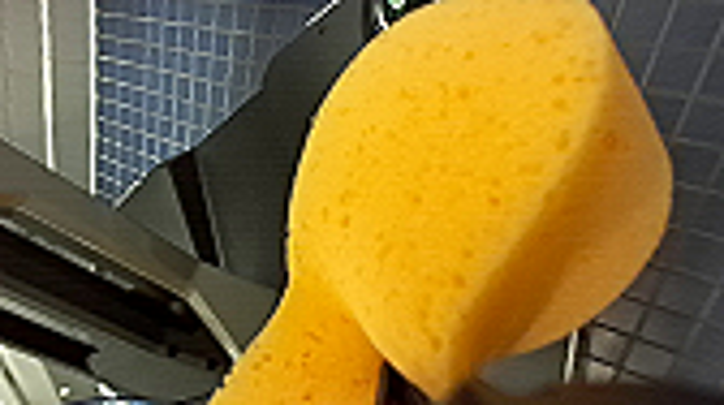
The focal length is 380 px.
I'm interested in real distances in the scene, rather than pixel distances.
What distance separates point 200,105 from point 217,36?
148mm

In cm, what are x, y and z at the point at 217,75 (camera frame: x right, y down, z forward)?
(-27.5, -26.8, 77.2)

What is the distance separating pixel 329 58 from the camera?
1.075ft

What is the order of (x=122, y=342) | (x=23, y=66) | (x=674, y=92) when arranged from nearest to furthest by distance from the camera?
(x=122, y=342) < (x=674, y=92) < (x=23, y=66)

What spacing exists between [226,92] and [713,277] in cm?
82.9

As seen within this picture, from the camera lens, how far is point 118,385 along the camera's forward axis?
1.052ft

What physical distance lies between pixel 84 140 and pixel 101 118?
87 mm

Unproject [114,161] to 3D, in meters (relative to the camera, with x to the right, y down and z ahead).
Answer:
(-0.643, -0.120, 1.014)

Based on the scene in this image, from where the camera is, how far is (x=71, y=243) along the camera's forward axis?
24.0cm

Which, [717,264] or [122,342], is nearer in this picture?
[122,342]

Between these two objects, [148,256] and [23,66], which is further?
[23,66]

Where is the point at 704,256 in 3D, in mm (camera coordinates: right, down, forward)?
(430, 62, 455)

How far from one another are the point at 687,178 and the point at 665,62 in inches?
5.50

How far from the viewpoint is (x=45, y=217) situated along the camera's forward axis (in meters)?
0.230

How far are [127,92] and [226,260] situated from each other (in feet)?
2.307

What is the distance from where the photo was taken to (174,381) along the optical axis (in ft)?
1.007

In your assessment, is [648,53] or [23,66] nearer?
[648,53]

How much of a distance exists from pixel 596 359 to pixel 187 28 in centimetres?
95.6

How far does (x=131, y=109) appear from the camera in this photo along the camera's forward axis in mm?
938

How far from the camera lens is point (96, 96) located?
1.007m

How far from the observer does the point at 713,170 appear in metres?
0.434

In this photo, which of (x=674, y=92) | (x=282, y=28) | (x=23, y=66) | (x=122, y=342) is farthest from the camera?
(x=23, y=66)

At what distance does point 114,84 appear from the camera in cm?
95.9
